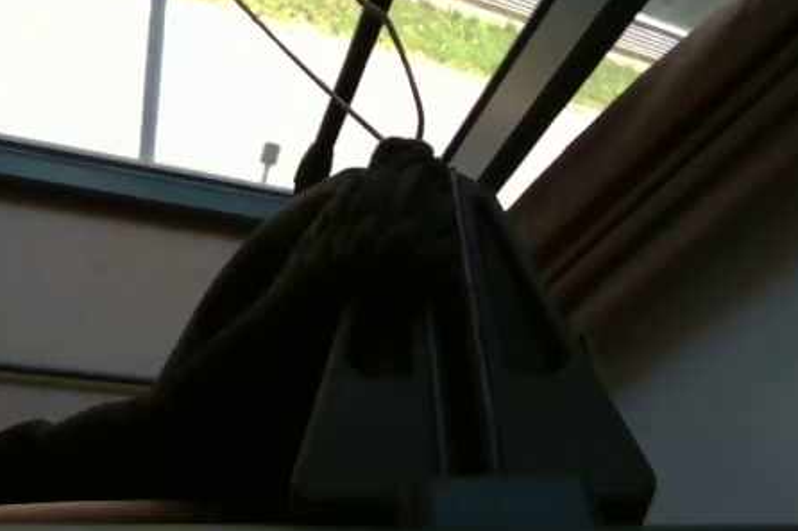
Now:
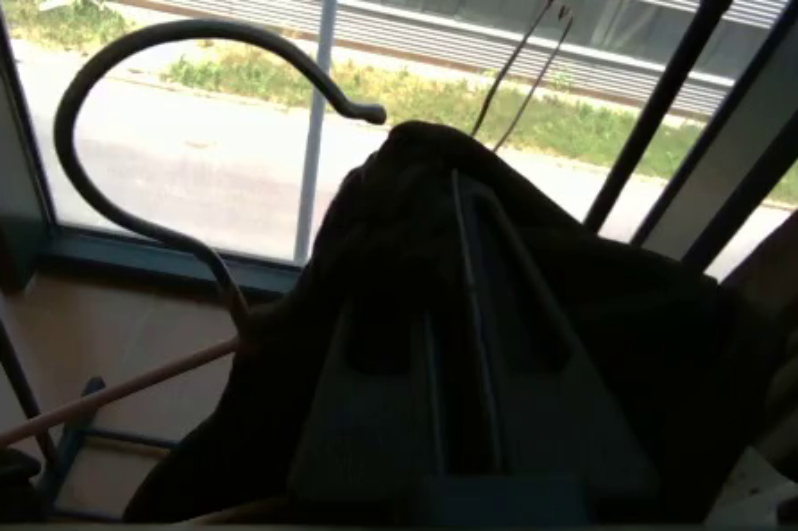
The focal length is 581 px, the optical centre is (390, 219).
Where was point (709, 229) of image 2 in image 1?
[522, 138]
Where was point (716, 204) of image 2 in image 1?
[530, 110]
